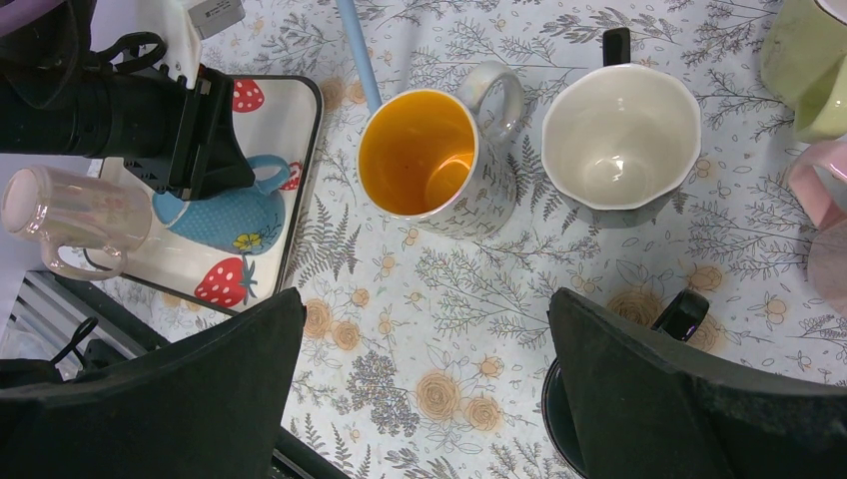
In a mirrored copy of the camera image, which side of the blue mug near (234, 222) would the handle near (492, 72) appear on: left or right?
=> left
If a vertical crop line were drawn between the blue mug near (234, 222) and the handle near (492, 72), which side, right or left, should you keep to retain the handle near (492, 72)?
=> right
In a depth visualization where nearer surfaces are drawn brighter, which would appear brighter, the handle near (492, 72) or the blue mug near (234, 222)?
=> the handle
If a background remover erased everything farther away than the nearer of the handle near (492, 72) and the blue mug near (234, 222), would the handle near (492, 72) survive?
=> yes
